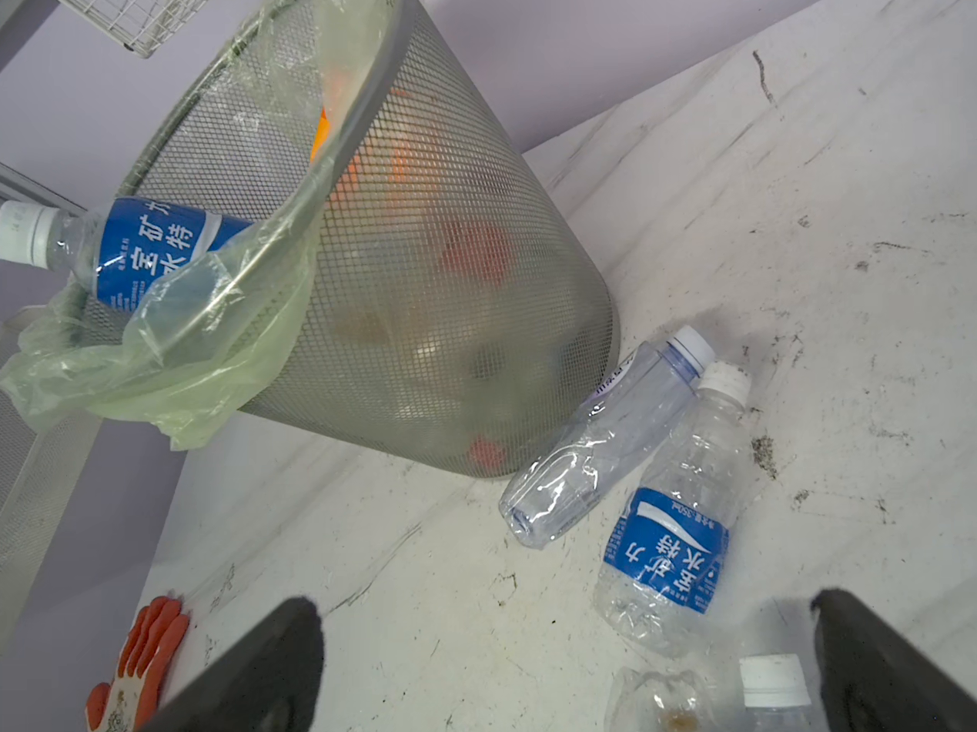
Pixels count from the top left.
how far to the Pocari Sweat bottle at (669, 538) from the fingertips
[cm] A rough figure will do. Just the number. -> 22
